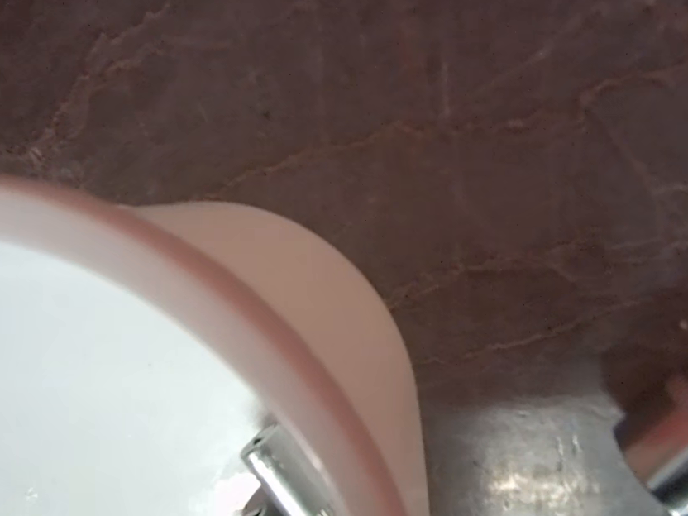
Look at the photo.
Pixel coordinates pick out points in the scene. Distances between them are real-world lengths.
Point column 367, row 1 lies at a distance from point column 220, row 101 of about 3.6 centimetres.
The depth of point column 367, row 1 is 11.0 centimetres.
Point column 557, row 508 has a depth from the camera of 11.8 centimetres.
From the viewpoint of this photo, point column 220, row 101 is 12.3 centimetres away.
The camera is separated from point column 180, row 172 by 12.9 centimetres.
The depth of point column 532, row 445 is 11.7 centimetres.
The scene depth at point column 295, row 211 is 12.3 centimetres.
